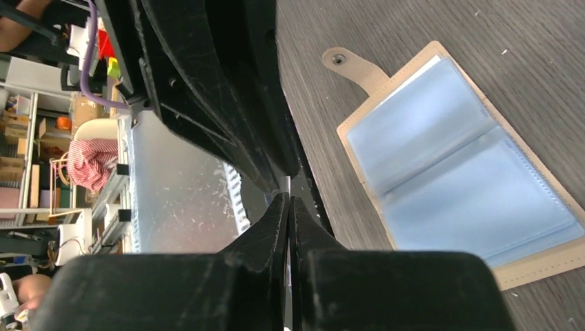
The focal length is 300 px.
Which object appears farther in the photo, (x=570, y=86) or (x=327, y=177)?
(x=327, y=177)

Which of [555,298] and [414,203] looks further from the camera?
[414,203]

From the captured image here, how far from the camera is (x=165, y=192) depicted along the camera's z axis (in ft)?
1.75

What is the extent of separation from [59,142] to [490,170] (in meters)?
4.51

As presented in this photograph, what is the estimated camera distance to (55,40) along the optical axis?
1.10 meters

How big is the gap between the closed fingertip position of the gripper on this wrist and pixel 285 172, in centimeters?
3.1

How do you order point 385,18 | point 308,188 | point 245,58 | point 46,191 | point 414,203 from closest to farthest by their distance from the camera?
point 245,58
point 414,203
point 385,18
point 308,188
point 46,191

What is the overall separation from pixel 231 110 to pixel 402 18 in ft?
0.57

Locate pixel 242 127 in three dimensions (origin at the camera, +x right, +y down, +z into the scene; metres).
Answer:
(-0.026, -0.020, 0.149)

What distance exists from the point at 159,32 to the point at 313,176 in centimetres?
19.8

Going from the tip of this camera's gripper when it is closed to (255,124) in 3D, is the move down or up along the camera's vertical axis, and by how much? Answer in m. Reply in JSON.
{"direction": "up", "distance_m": 0.039}

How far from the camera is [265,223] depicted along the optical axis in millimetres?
100

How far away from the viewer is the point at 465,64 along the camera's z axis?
198 mm

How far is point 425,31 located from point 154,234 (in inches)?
21.20

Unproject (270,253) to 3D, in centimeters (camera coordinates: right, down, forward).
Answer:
(-0.6, 2.2, 7.5)

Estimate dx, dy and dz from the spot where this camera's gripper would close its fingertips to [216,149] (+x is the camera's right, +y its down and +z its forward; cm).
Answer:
(-4.4, -2.7, 3.1)

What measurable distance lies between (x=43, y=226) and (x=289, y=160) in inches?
159.50

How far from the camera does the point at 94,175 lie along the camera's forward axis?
1.53m

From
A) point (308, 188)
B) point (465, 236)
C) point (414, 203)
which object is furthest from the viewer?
point (308, 188)

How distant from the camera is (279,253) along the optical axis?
0.07m

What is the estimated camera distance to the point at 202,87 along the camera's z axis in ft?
0.43

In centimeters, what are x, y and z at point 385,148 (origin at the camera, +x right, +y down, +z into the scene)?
(6.9, -1.4, 22.5)

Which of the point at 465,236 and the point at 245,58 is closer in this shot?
the point at 245,58

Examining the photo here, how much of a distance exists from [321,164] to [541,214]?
0.17 meters

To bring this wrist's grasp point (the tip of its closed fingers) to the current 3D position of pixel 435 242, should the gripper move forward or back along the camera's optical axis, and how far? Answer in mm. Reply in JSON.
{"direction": "forward", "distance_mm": 42}

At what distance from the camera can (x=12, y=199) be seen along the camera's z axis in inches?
122.47

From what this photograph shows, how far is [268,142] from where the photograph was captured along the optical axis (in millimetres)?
165
